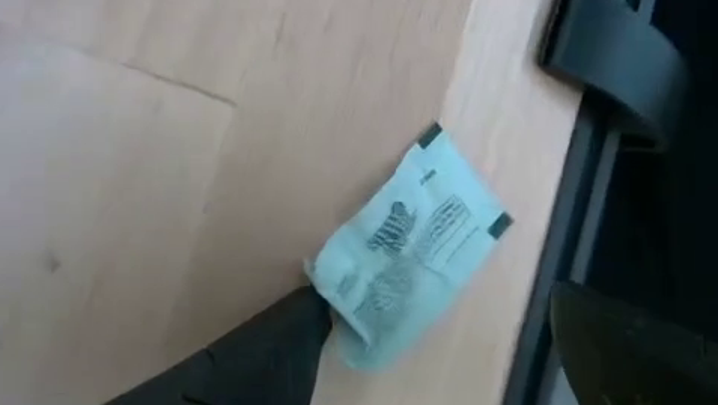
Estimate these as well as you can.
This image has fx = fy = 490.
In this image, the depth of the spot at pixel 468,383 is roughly 107 mm.
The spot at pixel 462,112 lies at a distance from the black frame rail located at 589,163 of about 36 mm.
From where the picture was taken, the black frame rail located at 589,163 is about 112 mm away.
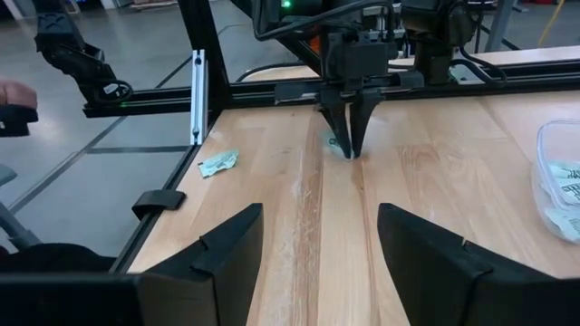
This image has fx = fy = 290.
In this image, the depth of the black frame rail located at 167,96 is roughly 563 mm.
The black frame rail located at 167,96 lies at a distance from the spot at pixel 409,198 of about 475 mm.
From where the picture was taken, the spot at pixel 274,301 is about 239 mm away.
